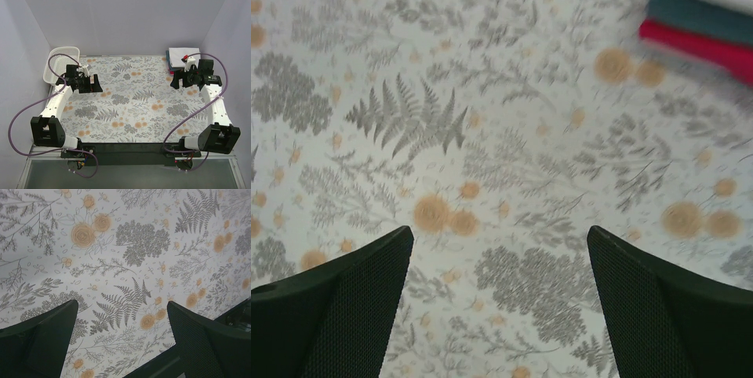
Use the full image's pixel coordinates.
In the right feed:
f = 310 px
how far is the teal shirt at column 702, row 17 off the gripper centerline, left or right?
Options: left 16.4 cm | right 16.4 cm
right 16.4 cm

How far must the end effector move forward until its tips are level with the teal shirt at column 702, row 17?
Options: 18.8 cm | 37.9 cm
18.8 cm

